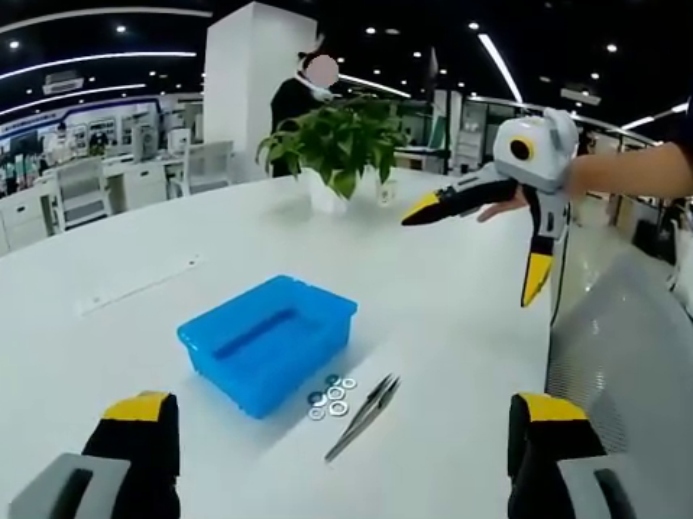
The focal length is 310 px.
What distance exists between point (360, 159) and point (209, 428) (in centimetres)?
68.8

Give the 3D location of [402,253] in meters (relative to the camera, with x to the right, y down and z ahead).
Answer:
(0.116, -0.012, 0.622)

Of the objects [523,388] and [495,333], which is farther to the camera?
[495,333]

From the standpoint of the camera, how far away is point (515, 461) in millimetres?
67

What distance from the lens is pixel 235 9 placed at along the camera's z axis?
8.495 ft

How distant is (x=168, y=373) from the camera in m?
0.279

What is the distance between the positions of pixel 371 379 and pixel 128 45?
5.423 meters

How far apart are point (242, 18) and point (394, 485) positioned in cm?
394.7

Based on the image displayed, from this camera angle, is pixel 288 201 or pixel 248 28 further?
pixel 248 28

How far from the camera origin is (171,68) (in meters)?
4.166

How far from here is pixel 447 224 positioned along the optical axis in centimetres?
83.0

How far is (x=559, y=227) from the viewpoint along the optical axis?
0.813 feet

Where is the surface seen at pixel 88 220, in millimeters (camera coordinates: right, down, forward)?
(-2064, -320, 1793)

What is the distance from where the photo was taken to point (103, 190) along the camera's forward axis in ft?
6.086

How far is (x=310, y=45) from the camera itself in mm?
3169

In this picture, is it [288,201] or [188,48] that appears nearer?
[288,201]

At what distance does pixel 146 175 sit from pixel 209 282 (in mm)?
2431

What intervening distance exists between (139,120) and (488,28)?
20.376 ft

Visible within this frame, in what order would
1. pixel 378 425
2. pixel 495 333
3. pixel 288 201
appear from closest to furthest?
1. pixel 378 425
2. pixel 495 333
3. pixel 288 201

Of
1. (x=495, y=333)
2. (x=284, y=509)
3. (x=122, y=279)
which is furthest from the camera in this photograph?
(x=122, y=279)

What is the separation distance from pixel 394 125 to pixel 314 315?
0.612 m

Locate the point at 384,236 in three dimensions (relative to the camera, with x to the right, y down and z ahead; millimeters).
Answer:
(88, -54, 709)

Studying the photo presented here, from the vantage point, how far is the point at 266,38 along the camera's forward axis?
270.5 centimetres
